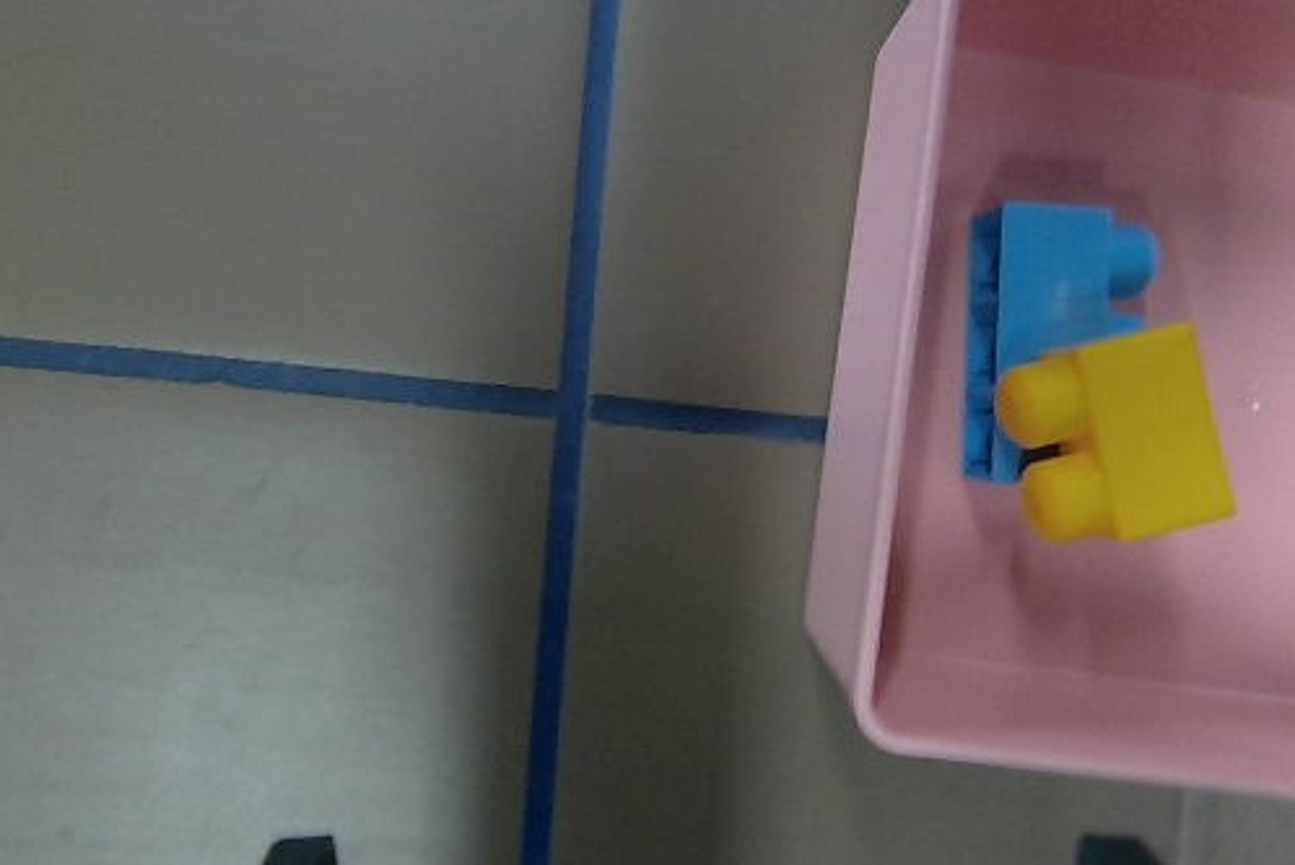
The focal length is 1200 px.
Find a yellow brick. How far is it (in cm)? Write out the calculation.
Location: (1125, 414)
Edge pixels: (1089, 343), (1134, 538)
Apparent size = √((1134 - 1089)² + (538 - 343)²) = 200 px
True size ≈ 6.1 cm
Distance = focal length · true size / apparent size = 1200 · 6.1 / 200 = 36.6 cm
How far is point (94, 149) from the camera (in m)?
0.409
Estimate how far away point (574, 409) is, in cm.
42.3
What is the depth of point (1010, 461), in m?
0.399
